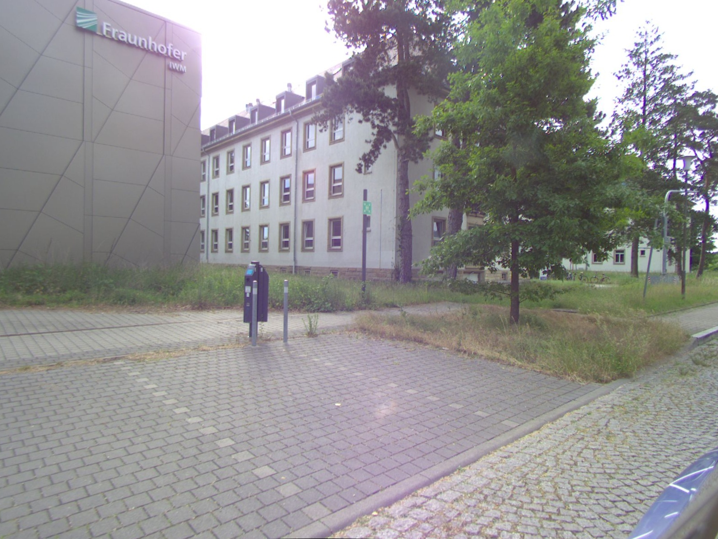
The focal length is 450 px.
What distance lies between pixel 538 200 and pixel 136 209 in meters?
13.5

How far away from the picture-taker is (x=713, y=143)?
4291cm

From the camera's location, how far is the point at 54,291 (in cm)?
1109

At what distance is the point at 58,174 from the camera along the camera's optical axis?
13942 mm

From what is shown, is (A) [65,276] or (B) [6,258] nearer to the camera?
(A) [65,276]

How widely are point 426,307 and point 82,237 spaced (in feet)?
38.5

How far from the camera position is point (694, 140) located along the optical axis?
138 ft

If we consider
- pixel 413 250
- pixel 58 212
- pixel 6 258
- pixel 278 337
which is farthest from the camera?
pixel 413 250

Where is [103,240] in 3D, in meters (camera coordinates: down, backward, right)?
(-0.98, -14.96, -8.95)

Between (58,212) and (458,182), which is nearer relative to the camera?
(458,182)

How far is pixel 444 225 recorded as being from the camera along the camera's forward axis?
2906 centimetres

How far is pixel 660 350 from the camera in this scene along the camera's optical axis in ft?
26.6

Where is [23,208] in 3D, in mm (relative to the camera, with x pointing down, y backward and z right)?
(-1865, -13308, -10597)

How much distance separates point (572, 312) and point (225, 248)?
33.9 m

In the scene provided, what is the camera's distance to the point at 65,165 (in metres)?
14.1

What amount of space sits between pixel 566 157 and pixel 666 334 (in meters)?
4.04

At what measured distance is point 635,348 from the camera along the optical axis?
23.0ft

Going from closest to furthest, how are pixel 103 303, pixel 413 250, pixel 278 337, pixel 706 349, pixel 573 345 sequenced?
pixel 573 345 < pixel 278 337 < pixel 706 349 < pixel 103 303 < pixel 413 250

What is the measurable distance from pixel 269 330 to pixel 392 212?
58.5 feet

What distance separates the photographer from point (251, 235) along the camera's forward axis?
121ft

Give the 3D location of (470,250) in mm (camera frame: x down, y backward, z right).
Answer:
(-402, -9934, 2404)

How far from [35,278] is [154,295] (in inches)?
115

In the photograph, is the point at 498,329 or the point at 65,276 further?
the point at 65,276
